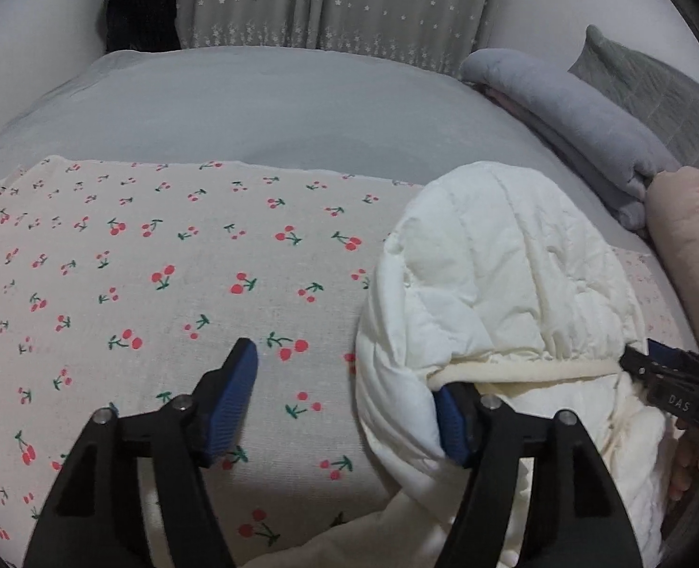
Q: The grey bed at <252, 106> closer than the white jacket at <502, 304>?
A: No.
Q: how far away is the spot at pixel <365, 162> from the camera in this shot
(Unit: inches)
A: 9.4in.
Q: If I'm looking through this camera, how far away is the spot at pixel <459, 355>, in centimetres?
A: 9.4cm.
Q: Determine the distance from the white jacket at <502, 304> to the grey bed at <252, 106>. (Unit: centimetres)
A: 34.0cm.
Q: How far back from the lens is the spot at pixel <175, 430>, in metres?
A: 0.060m.
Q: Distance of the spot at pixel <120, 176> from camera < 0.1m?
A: No.
